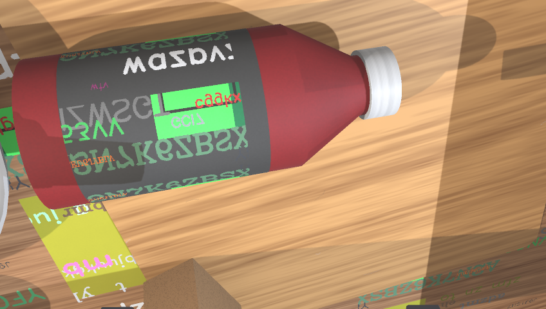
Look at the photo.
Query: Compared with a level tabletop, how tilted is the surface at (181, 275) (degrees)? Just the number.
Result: 90
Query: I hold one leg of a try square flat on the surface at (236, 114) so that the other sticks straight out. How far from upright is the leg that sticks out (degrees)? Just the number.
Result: 29
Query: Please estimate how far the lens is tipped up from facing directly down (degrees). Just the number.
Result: 40
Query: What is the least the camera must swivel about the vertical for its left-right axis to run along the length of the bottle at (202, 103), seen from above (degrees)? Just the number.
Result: 3
